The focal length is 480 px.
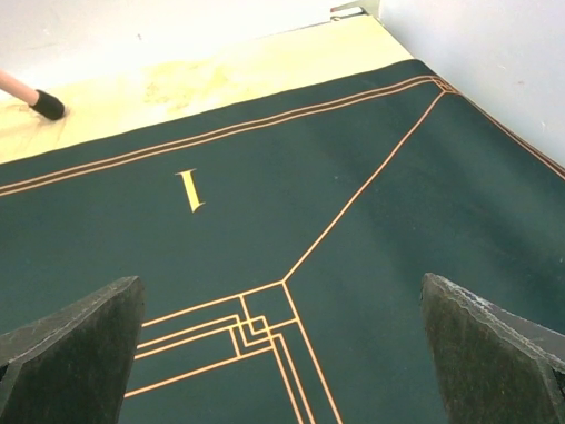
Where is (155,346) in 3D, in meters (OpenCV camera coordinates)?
(-0.073, 0.077, 0.273)

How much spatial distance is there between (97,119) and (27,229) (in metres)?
0.126

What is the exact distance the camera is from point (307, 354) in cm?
26.4

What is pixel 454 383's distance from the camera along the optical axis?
119 mm

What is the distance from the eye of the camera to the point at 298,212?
1.098 ft

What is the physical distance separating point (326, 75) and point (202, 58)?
12.5cm

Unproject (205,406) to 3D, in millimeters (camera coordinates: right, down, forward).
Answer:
(-41, 102, 249)

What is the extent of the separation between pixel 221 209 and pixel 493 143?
20.8 cm

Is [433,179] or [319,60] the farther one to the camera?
[319,60]

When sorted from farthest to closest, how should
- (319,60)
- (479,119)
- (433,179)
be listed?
1. (319,60)
2. (479,119)
3. (433,179)

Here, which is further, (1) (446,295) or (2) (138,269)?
(2) (138,269)

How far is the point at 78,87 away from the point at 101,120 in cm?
6.5

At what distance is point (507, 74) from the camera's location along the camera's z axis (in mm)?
379

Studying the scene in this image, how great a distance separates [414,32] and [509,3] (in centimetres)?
13.8

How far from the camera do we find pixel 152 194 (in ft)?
1.162

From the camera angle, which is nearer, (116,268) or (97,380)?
(97,380)

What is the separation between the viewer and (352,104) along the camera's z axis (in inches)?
16.06

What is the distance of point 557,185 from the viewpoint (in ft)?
1.075

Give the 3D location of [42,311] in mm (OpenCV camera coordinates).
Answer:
(-148, 61, 293)

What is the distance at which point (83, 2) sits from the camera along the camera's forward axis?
0.440 metres

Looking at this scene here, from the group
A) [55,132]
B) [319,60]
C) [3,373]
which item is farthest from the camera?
[319,60]

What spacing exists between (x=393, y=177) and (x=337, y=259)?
0.276 feet

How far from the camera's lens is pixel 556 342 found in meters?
0.092
